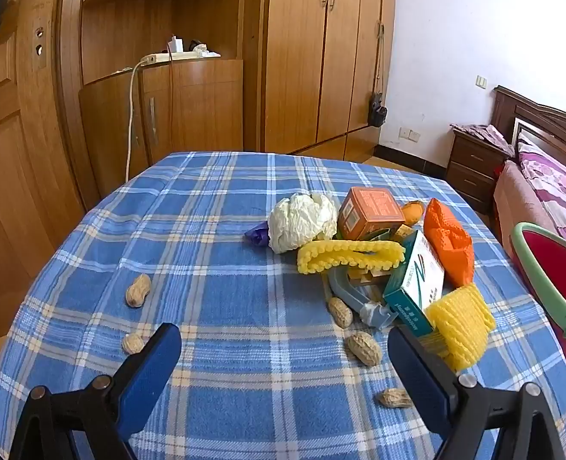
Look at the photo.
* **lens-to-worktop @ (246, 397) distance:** 14 cm.
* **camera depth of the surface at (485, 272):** 24 cm.
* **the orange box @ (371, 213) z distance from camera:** 23 cm.
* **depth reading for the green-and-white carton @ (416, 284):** 18 cm.
